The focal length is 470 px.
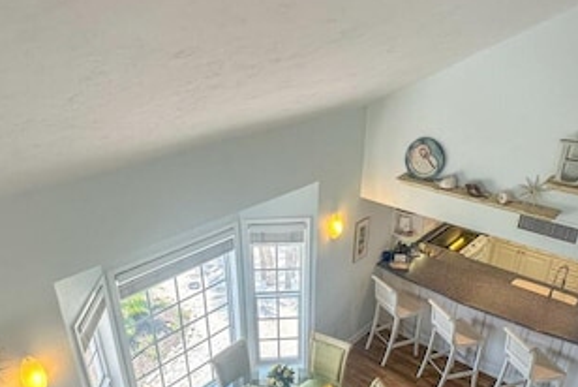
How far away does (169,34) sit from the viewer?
138 centimetres

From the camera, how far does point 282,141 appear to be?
402 cm

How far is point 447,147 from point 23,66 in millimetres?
3884

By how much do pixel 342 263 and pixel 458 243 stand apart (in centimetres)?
202

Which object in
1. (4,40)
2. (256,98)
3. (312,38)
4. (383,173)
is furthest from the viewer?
(383,173)

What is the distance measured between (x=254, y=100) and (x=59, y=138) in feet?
3.44

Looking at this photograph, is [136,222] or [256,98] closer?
[256,98]

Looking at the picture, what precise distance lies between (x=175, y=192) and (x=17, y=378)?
4.89 ft

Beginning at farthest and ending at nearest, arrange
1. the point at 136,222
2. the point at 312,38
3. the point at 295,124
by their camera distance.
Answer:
the point at 295,124 > the point at 136,222 > the point at 312,38

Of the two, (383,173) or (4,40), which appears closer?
(4,40)

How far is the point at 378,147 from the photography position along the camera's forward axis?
493cm

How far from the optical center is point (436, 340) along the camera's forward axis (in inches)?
213

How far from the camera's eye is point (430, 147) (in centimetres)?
452

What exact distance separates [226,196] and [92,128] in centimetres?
184

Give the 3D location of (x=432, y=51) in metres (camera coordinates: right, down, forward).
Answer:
(0.96, -0.90, 3.31)

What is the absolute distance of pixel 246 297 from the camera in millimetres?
4781

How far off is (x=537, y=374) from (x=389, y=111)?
2.84m

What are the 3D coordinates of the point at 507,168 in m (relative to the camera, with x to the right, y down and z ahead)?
(1.89, -0.19, 4.12)

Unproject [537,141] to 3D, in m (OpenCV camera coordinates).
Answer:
(2.03, -0.39, 3.92)

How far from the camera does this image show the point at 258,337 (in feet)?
16.5

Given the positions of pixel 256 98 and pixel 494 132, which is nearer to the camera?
pixel 256 98

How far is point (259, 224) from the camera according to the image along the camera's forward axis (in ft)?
15.1

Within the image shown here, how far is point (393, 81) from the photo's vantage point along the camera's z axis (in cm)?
396
